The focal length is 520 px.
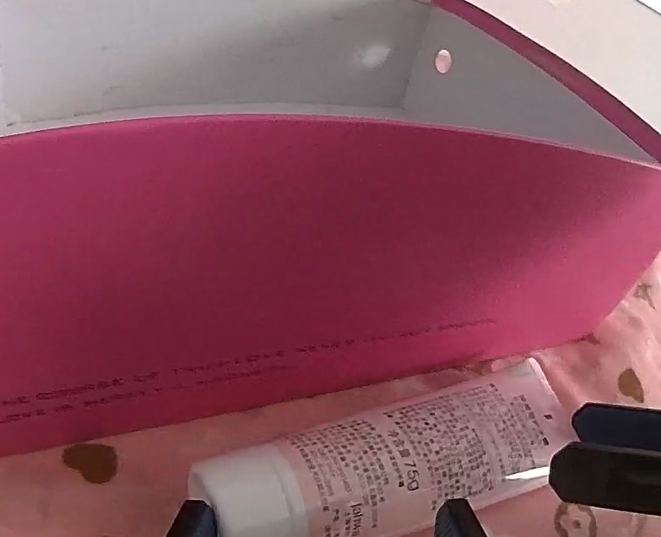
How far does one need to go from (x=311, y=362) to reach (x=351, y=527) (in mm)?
56

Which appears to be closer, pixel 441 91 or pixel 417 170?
pixel 417 170

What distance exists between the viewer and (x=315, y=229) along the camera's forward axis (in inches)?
4.92

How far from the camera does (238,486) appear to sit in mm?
114

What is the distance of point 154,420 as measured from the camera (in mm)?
154

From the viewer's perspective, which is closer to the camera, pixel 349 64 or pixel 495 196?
pixel 495 196

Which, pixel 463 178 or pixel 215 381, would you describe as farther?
pixel 215 381

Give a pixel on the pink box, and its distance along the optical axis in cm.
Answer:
(243,257), 12.2 cm

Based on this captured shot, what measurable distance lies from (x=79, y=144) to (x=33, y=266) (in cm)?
3.1

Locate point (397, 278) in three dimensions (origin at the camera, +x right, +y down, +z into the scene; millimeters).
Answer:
(19, 3, 150)

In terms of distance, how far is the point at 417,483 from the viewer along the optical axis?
5.27 inches

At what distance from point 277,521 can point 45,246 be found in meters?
0.083

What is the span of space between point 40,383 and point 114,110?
0.240m

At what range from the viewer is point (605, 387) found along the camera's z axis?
0.215 metres

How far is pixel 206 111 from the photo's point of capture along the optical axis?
1.087 ft

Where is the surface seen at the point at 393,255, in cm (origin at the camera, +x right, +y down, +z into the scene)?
(1.7, -0.4, 14.3)

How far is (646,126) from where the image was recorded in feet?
0.687

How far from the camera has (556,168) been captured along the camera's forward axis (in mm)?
141
